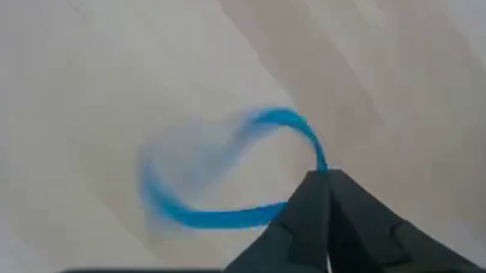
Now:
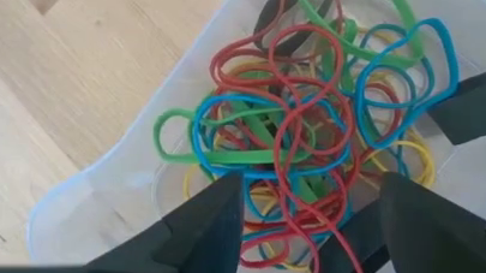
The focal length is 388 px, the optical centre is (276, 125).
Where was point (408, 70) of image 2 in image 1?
out of view
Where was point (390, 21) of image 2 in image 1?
out of view
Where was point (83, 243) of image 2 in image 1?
out of view
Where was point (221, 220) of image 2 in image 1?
on the gripper
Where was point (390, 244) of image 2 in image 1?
on the gripper
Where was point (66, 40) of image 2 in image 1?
out of view
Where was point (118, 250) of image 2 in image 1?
on the gripper
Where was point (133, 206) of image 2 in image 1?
out of view
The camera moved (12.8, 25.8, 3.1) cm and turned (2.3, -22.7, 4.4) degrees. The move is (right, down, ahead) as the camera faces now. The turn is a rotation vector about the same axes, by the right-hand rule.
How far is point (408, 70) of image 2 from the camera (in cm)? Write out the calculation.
Same point in image 1: out of view, so can't triangulate
Depth ≈ 20.0 cm
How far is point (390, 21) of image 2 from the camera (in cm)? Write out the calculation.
Same point in image 1: out of view, so can't triangulate
Depth ≈ 20.1 cm
